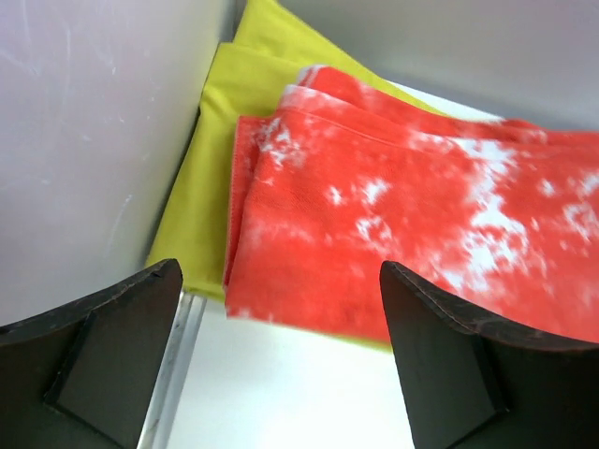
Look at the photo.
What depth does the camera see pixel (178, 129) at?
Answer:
About 282 millimeters from the camera.
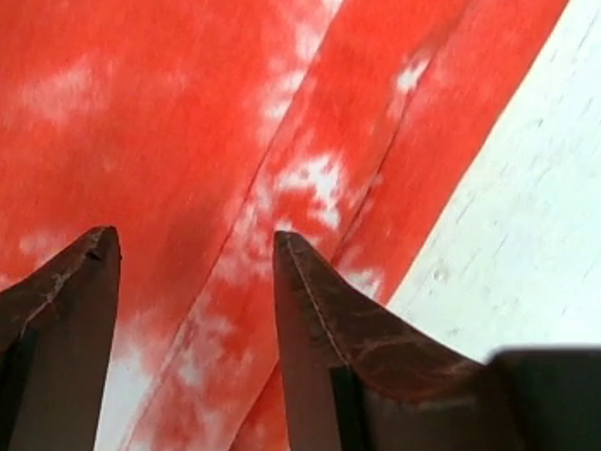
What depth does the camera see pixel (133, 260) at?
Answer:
About 193 millimeters from the camera.
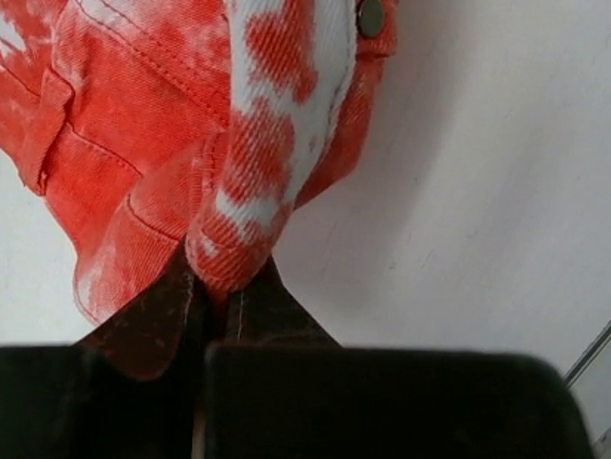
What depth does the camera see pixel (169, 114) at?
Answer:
About 206 millimeters from the camera.
